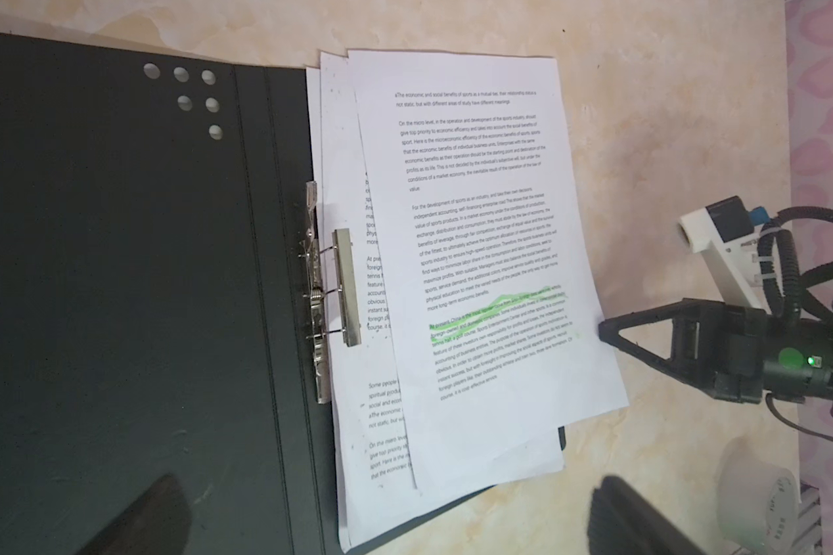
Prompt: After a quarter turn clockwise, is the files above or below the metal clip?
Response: Below.

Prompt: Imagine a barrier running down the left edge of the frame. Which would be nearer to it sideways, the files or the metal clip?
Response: The metal clip.

